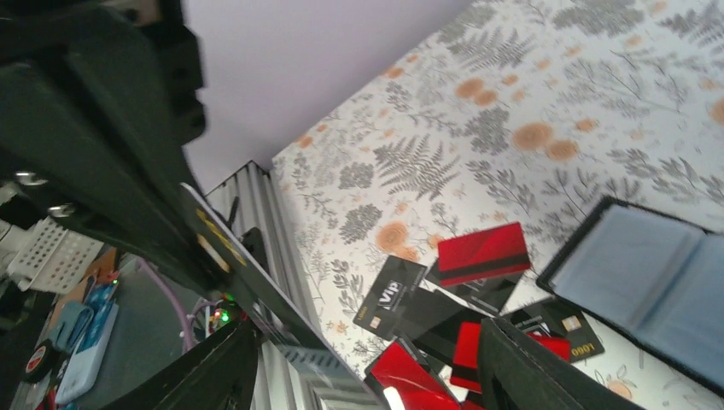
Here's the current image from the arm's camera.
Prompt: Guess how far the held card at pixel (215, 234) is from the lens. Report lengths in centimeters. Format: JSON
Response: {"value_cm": 9.0}

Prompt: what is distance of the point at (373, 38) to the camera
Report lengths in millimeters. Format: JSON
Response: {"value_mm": 677}

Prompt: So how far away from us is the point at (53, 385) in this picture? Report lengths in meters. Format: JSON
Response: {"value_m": 0.608}

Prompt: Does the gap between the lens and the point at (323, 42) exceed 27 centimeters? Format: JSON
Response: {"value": true}

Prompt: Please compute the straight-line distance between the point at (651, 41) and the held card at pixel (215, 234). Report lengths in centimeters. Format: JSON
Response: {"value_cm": 51.4}

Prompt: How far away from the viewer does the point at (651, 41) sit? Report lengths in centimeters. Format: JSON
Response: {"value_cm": 40.5}

